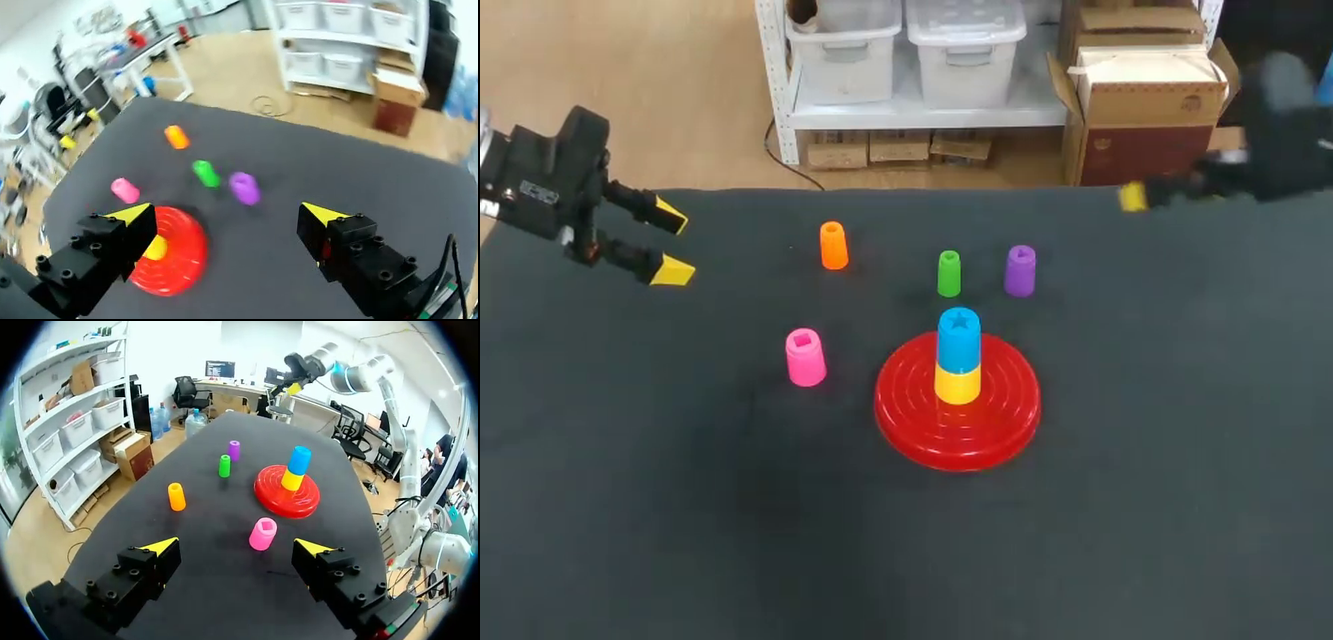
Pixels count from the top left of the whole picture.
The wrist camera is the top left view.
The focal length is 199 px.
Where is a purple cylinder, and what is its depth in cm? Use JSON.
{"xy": [243, 187], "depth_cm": 31.3}
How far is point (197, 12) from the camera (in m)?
3.90
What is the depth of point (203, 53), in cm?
312.9
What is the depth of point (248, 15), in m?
3.50
